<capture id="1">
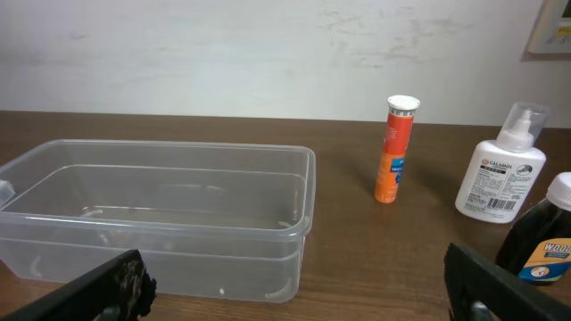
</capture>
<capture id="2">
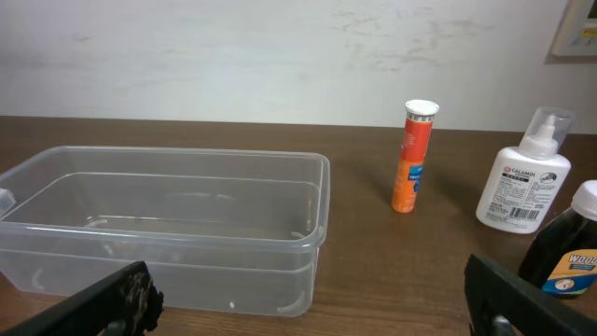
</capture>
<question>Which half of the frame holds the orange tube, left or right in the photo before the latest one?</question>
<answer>Right.</answer>
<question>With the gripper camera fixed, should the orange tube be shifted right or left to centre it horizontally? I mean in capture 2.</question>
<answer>Left.</answer>
